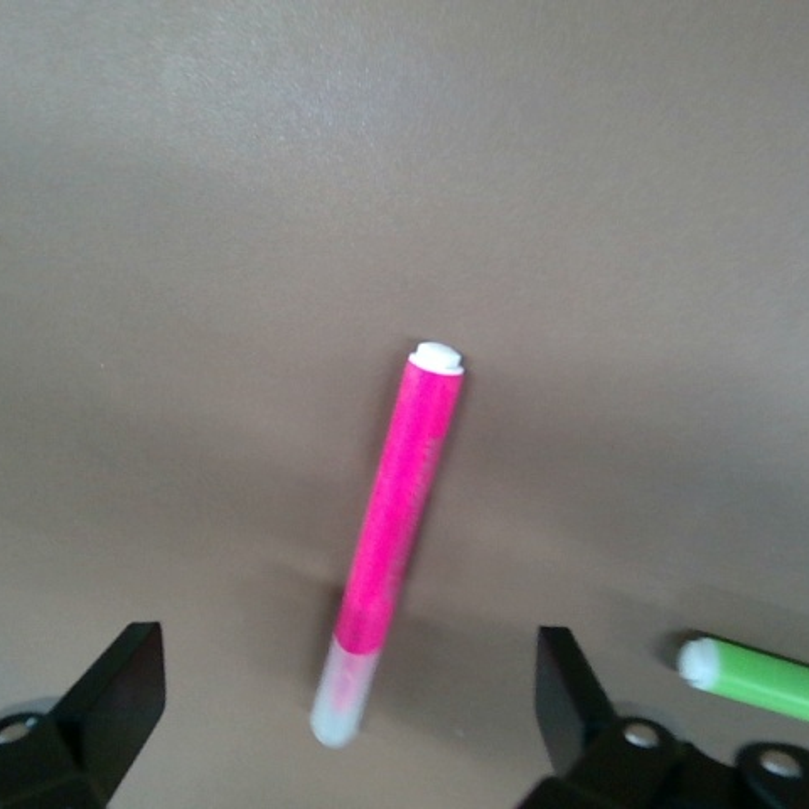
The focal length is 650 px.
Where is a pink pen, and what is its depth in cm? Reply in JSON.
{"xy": [432, 380], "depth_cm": 17.8}
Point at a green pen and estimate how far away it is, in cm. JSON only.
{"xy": [720, 666], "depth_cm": 19.1}
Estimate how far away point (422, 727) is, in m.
0.217
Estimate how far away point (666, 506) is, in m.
0.190
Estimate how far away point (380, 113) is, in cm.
17.4
